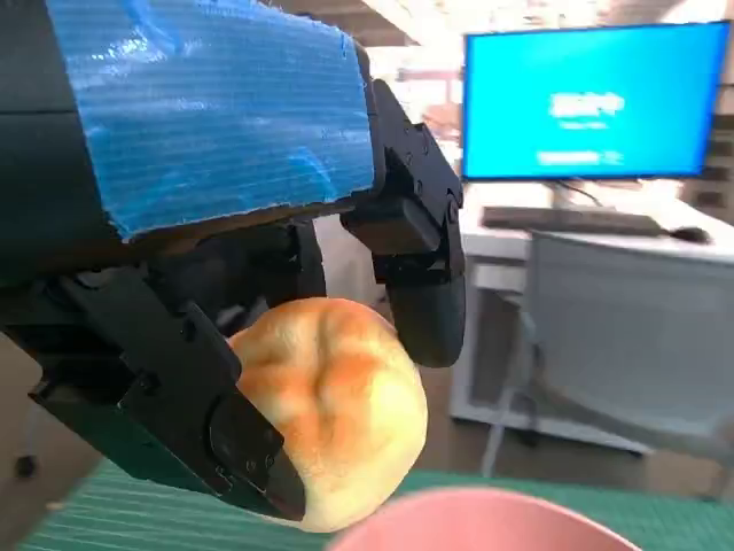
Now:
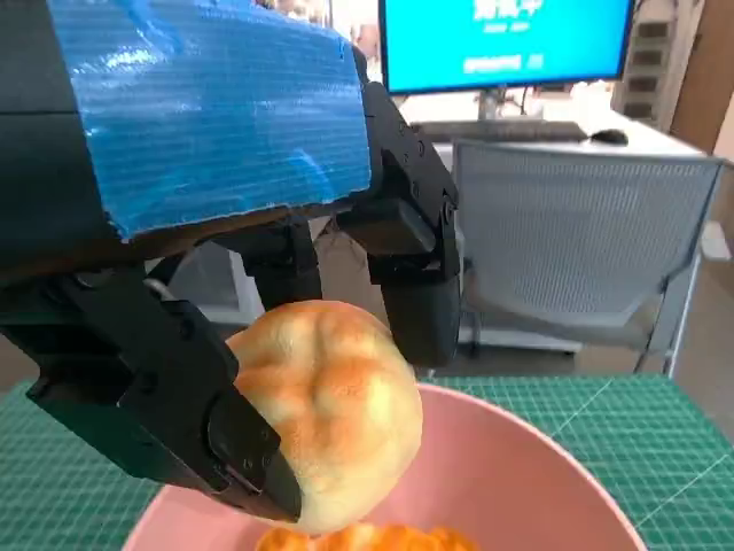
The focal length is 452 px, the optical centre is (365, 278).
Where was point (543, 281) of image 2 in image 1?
[613, 377]
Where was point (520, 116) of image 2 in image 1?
[593, 206]
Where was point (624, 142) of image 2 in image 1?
[707, 242]
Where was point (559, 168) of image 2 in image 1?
[635, 264]
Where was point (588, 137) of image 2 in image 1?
[668, 233]
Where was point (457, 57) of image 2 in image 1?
[532, 150]
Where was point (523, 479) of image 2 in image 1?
out of view
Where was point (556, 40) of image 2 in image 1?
[633, 139]
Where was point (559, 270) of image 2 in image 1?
[632, 367]
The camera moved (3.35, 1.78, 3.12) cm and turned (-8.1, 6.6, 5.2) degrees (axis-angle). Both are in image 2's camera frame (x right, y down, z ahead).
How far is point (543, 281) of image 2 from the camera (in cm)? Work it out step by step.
Same point in image 1: (613, 377)
Lens distortion: small
With the camera's turn undone = (613, 377) rotated by (8.1, -6.6, -5.2) degrees = (550, 289)
Shift in y = 289 - 281 = 8 px, too small to triangulate
Depth by eye ≈ 96.6 cm
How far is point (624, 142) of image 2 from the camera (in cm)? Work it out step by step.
Same point in image 1: (707, 242)
Lens distortion: small
With the camera's turn undone = (707, 242) rotated by (8.1, -6.6, -5.2) degrees = (632, 154)
Shift in y = 154 - 142 = 12 px
Pixels from centre = 154 - 278 = -124 px
Depth = (focal length × move down - pixels from centre × move ahead) / shift = (452 × 1.78 - (-124) × 3.12) / 12 = (804.56 - (-386.88)) / 12 = 1191.44 / 12 = 99.3 cm
